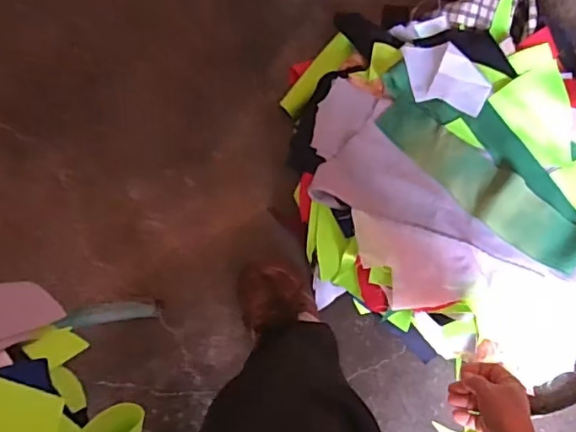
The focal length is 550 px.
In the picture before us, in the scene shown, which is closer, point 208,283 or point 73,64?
point 208,283

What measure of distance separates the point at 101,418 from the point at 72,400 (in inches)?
0.90

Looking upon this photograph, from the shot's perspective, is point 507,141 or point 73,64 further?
point 73,64

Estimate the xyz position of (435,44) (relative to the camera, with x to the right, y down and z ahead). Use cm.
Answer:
(20.3, -22.7, 73.7)

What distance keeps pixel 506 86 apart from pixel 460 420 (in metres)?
0.42

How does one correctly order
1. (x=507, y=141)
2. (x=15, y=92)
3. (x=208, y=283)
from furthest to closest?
(x=15, y=92) > (x=208, y=283) > (x=507, y=141)

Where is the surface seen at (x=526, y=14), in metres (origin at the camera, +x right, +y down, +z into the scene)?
(0.324, -0.268, 0.719)

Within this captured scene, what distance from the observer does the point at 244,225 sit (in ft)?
2.76

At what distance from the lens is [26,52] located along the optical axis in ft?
3.27

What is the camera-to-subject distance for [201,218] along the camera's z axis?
2.777ft

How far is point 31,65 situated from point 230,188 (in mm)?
395

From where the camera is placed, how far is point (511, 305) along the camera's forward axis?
25.49 inches

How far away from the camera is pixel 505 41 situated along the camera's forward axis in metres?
0.72

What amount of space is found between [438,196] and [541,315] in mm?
207

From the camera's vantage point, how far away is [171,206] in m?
0.85

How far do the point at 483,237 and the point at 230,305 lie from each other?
0.39 meters

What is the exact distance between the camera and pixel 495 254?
0.66m

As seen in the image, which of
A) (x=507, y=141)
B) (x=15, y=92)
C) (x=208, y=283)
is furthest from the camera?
(x=15, y=92)

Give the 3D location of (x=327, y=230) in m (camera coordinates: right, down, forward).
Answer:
(0.058, 0.022, 0.731)

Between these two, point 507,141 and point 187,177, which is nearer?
point 507,141

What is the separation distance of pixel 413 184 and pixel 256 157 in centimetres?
25.7

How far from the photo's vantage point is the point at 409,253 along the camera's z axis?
2.233 feet

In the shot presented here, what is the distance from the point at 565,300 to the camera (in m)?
0.65
